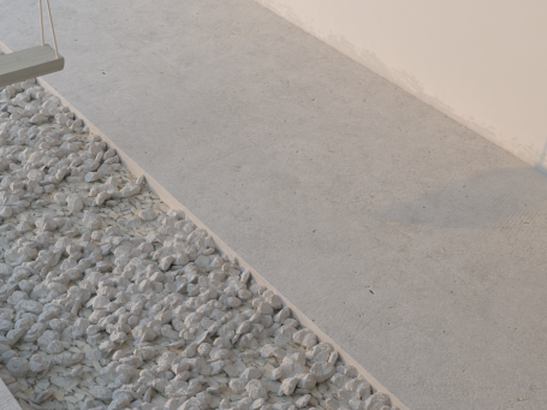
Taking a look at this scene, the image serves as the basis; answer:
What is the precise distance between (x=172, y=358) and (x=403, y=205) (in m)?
1.00

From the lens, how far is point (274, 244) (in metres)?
3.22

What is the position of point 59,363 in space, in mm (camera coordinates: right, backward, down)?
(-577, -2812, 424)

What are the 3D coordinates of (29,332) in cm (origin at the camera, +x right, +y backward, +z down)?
(-68, -289, 35)

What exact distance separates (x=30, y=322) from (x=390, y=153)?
1.41 meters

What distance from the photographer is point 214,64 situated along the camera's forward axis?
4.26 meters

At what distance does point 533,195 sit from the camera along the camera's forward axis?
346cm

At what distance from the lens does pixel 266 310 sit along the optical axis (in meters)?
2.98

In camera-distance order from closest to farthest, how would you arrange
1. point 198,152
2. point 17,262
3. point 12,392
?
point 12,392
point 17,262
point 198,152

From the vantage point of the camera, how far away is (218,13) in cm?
468

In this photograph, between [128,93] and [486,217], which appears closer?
[486,217]

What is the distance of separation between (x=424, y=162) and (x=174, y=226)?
2.88 feet

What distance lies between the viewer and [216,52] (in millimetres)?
4355

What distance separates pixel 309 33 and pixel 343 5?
284mm

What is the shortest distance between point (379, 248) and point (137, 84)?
1366mm

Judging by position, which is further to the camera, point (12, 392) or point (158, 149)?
point (158, 149)

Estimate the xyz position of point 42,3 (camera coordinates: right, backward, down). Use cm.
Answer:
(-102, -479, -88)

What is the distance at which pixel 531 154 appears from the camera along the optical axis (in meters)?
3.60

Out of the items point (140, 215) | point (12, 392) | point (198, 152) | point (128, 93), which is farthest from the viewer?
point (128, 93)

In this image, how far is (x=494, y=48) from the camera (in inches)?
142

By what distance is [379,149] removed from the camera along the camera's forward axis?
370 cm

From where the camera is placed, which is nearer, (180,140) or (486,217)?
(486,217)

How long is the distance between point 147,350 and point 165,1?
7.68 ft
